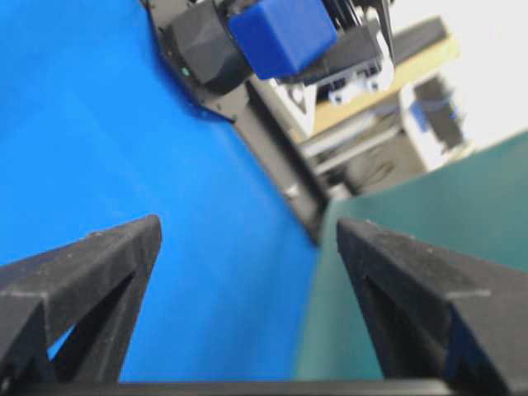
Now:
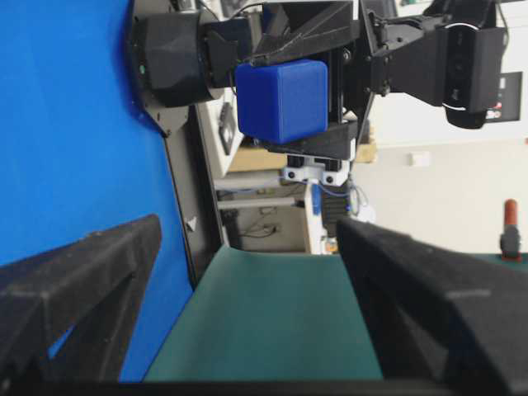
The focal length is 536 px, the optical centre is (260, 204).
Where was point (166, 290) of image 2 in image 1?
[292, 260]
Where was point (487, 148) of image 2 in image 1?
out of view
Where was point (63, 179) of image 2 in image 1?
[155, 197]
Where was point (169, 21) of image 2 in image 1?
[190, 16]
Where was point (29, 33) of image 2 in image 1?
[72, 84]
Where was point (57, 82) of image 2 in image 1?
[114, 116]
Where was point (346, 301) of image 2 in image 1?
[472, 204]
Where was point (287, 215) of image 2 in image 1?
[397, 147]
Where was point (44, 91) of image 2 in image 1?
[106, 128]
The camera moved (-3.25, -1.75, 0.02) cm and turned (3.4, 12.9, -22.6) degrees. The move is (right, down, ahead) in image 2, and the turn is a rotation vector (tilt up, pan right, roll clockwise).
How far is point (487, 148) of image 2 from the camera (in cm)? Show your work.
In image 1: out of view, so can't triangulate
Estimated depth ~ 285.6 cm
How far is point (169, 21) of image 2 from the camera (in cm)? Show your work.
In image 1: (190, 16)
Lens distortion: small
Without the rotation = (190, 16) rotated by (-3.4, -12.9, 22.6) degrees = (143, 7)
Shift in x = 143 - 169 = -26 px
Pixels from centre = 143 - 260 = -117 px
Depth = (focal length * move right - pixels from centre * move ahead) / shift = (536 * (-3.25) - (-117) * 0.02) / (-26) = (-1742 - (-2.34)) / (-26) = -1739.66 / (-26) = 66.9 cm
